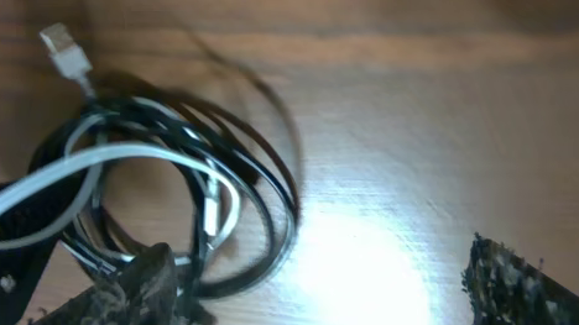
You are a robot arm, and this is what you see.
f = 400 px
<question>For the coil at pixel (170, 199) and the point at (444, 136), which is farther from the camera? Reply in plain English.</question>
<answer>The coil at pixel (170, 199), by depth.</answer>
<question>For the point at (189, 271) and the point at (347, 10), which is farther from the camera? Reply in plain English.</question>
<answer>The point at (189, 271), by depth.</answer>
<question>For the point at (61, 47) and the point at (369, 142), which is farther from the camera? Reply in plain English.</question>
<answer>The point at (61, 47), by depth.</answer>
<question>So how far away from us is the point at (12, 162) in this picture? Reply in plain English.</question>
<answer>Close to 0.278 metres.</answer>
<question>Any idea how far the point at (347, 10) is from the coil at pixel (170, 199)? Reply in plain English.</question>
<answer>Somewhere around 0.148 metres.</answer>
